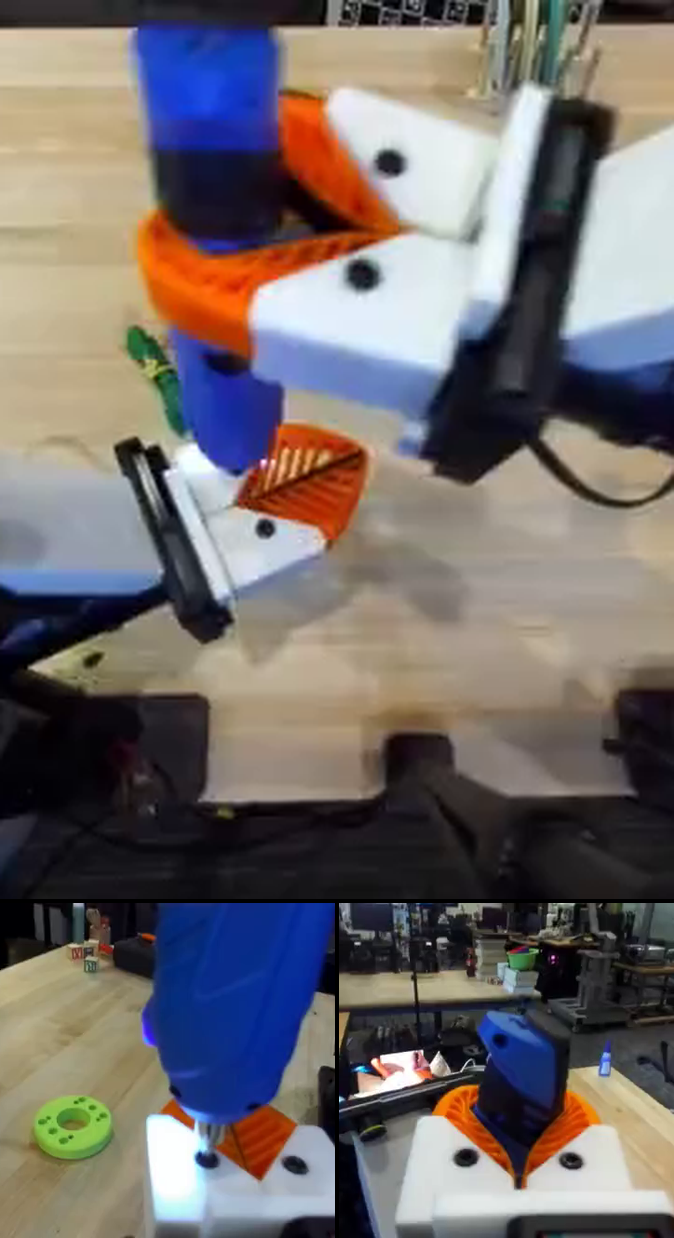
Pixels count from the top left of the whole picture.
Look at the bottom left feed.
How wide is the bright green disc near <73, 1124>, so I know how far to open the claw?
1) 84 millimeters
2) 164 millimeters
3) 43 millimeters
1) 84 millimeters

